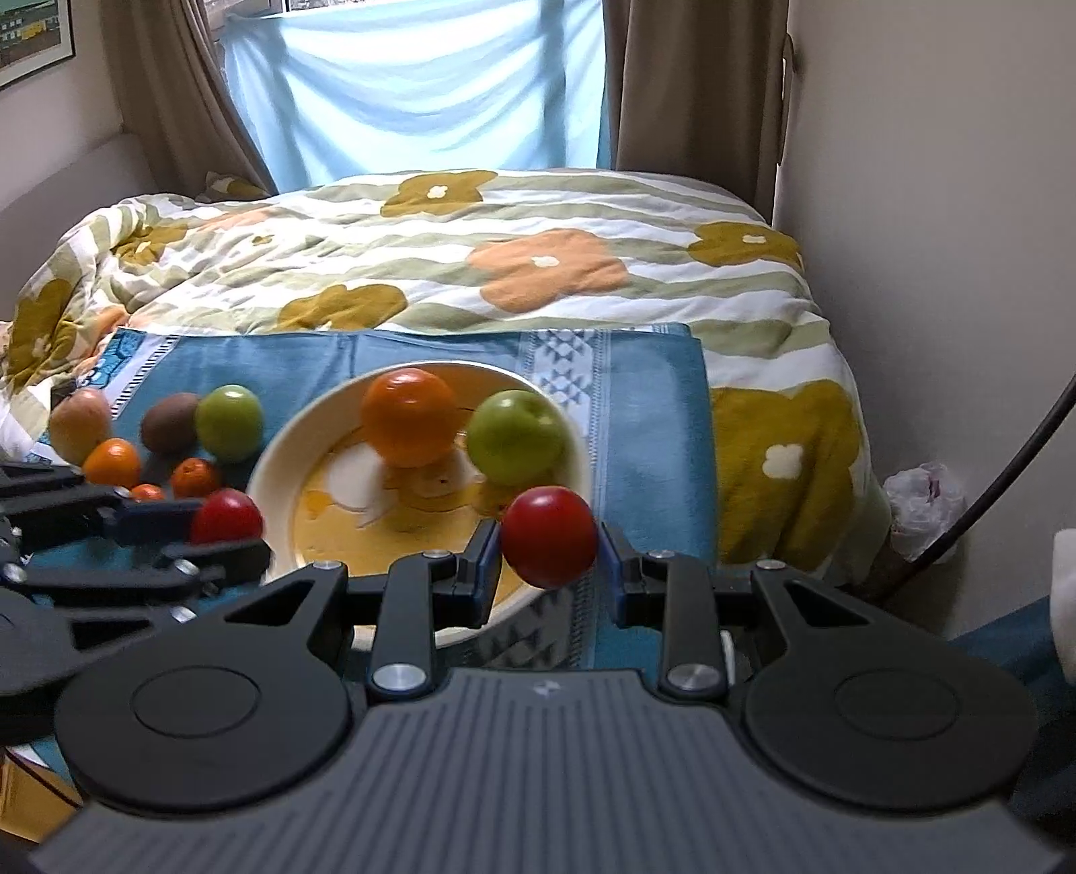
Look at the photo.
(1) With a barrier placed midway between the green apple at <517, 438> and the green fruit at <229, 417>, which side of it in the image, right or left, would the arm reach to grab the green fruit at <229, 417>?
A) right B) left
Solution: B)
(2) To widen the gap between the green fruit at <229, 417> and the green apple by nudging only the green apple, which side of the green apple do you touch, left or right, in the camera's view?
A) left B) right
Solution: A)
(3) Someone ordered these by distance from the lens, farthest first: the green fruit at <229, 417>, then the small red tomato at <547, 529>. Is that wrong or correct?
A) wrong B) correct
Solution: B)
